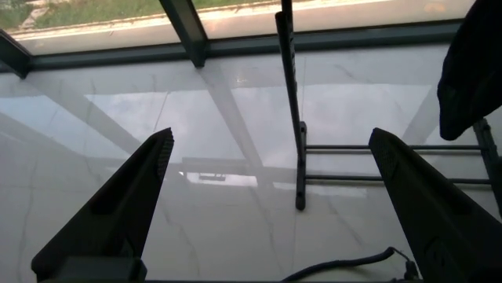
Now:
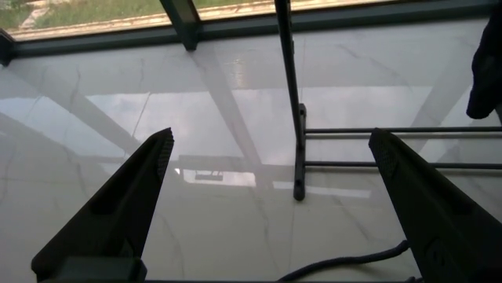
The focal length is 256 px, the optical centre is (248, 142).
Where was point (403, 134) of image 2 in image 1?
hidden
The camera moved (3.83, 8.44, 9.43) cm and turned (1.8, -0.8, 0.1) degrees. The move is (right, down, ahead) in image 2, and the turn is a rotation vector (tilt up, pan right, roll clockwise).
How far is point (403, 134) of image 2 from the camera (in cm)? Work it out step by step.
Match in image 1: hidden, so can't triangulate
Depth by eye ≈ 81.9 cm
